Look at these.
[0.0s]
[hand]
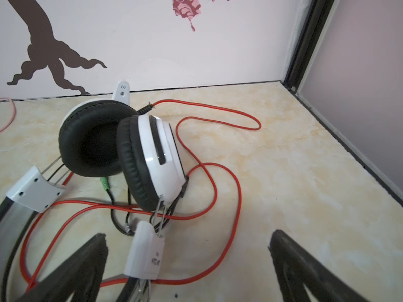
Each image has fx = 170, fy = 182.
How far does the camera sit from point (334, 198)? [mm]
226mm
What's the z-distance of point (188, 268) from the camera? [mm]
171mm
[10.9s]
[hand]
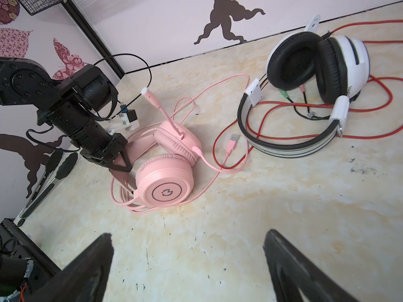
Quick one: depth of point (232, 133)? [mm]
376mm
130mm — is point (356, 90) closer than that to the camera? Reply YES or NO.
NO
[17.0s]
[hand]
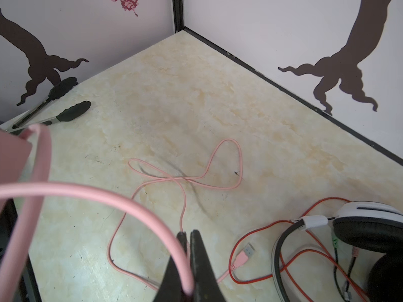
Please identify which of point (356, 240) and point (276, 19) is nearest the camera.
point (356, 240)
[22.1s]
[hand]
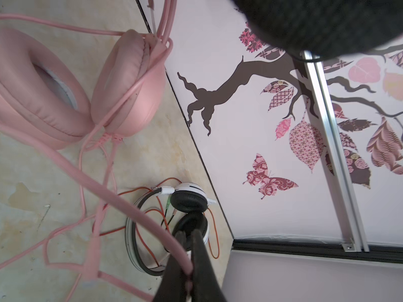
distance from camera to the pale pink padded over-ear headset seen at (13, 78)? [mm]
131mm
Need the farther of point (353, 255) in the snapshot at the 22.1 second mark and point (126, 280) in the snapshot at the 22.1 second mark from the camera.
point (353, 255) in the snapshot at the 22.1 second mark
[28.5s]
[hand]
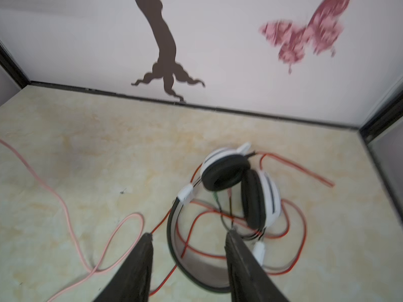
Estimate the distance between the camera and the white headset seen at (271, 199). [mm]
286mm
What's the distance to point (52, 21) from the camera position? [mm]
437mm
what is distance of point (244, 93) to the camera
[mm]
526mm
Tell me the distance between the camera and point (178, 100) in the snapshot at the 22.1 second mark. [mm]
663mm
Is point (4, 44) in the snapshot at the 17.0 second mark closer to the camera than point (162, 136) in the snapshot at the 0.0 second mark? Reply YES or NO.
NO
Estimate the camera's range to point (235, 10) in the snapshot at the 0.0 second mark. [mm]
375mm
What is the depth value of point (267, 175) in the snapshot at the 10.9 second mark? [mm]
301mm
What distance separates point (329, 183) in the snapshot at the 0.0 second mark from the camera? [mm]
241mm
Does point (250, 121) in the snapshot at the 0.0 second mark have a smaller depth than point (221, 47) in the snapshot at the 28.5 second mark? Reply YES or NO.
YES
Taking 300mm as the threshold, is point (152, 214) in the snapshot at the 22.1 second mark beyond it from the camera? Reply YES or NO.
YES
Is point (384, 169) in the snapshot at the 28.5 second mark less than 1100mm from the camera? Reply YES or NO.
YES
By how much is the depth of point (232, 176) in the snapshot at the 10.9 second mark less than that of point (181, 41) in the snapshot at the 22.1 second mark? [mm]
256mm
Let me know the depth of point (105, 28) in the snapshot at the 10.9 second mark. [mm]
697mm
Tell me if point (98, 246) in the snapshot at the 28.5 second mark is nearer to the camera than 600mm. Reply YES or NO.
YES
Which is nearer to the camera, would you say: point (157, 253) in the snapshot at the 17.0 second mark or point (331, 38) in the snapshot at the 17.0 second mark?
point (157, 253) in the snapshot at the 17.0 second mark
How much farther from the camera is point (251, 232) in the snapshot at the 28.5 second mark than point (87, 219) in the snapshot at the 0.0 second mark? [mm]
146mm
